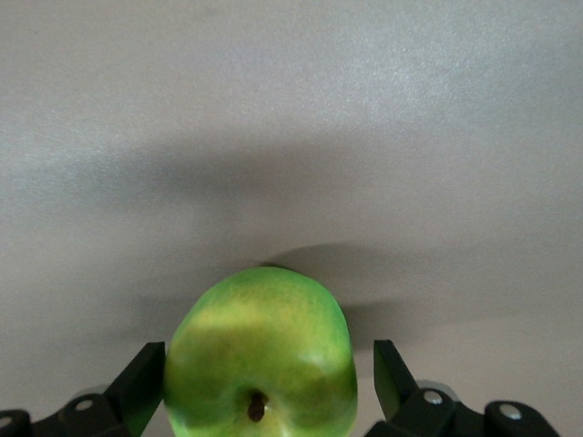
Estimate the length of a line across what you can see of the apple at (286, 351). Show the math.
Real size ≈ 6.9 cm
Edge pixels: (168, 351), (352, 351)
Apparent size = 352 - 168 = 184 px
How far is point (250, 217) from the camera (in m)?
0.174
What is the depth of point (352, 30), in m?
0.149
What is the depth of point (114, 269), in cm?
18.6
